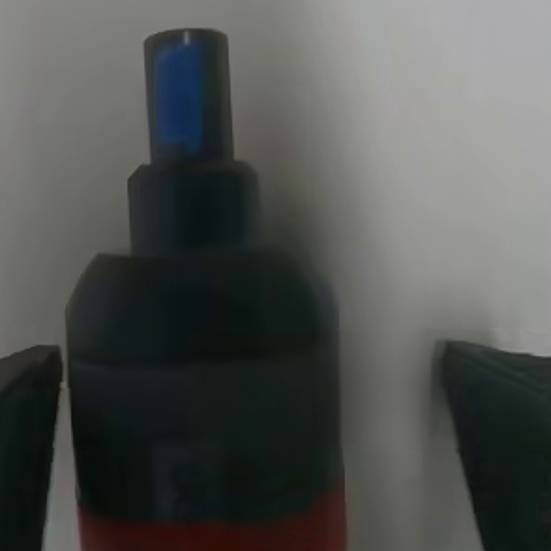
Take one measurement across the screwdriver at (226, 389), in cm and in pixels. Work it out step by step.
Actual span ~ 3.3 cm
Endpoints: (69, 396), (340, 384)
Span in the image = sqrt((340 - 69)**2 + (396 - 384)**2) = 271 px
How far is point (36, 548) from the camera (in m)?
0.090
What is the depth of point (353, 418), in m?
0.104
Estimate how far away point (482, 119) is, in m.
0.097
